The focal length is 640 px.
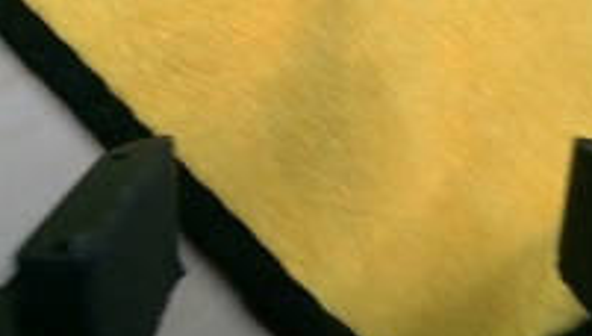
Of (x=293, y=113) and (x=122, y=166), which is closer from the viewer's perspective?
(x=122, y=166)

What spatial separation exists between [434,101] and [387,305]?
0.06 meters

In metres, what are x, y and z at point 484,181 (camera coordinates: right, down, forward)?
(0.046, 0.003, 0.156)

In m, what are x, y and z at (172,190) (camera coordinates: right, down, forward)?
(-0.018, 0.003, 0.093)

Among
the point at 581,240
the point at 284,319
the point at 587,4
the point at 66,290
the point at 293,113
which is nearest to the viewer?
the point at 66,290

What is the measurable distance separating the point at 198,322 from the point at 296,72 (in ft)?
0.22

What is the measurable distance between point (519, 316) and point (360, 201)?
0.141 feet

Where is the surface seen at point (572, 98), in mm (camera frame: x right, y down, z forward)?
(77, -19, 175)

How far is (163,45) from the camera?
0.15m

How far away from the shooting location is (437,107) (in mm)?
164

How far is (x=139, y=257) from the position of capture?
79 millimetres

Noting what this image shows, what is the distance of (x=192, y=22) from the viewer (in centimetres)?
16.1

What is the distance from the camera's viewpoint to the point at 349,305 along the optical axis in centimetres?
13.5

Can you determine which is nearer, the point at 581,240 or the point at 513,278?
the point at 581,240

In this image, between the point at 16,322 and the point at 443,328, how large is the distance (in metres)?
0.10

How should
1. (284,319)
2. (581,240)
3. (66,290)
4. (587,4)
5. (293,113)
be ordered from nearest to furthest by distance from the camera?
(66,290)
(581,240)
(284,319)
(293,113)
(587,4)

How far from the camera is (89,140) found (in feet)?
0.46

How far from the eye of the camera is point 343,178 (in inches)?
5.85

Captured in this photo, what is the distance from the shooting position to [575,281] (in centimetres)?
9.6

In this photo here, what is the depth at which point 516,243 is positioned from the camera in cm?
14.9

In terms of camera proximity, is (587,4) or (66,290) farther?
(587,4)

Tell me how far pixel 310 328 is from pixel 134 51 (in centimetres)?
7.7

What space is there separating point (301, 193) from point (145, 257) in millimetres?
67
